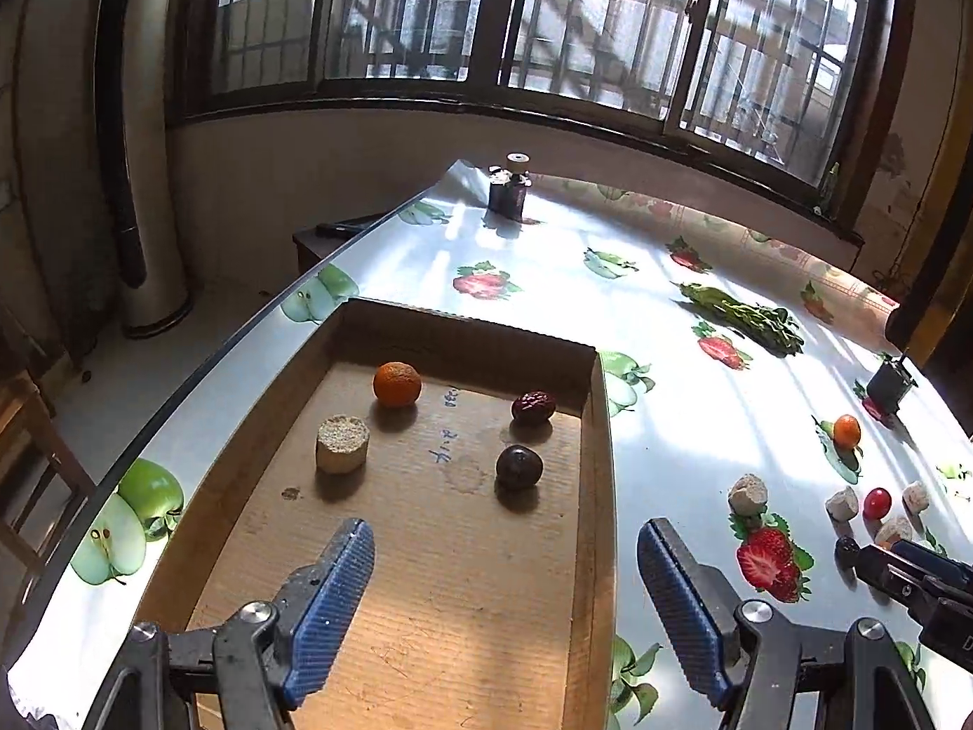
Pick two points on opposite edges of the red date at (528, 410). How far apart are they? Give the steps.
Actual size ≈ 3.0 cm
Endpoints: (513, 418), (553, 398)
Size in pixels = √((553 - 513)² + (418 - 398)²) = 45 px
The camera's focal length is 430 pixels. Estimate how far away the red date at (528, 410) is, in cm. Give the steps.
Distance = focal length · actual size / size in pixels = 430 · 3.0 / 45 = 28.7 cm
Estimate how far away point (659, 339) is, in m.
0.414
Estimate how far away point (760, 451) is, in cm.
31.6
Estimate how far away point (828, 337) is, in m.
0.534
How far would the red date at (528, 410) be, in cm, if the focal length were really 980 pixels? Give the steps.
Distance = focal length · actual size / size in pixels = 980 · 3.0 / 45 = 65.3 cm
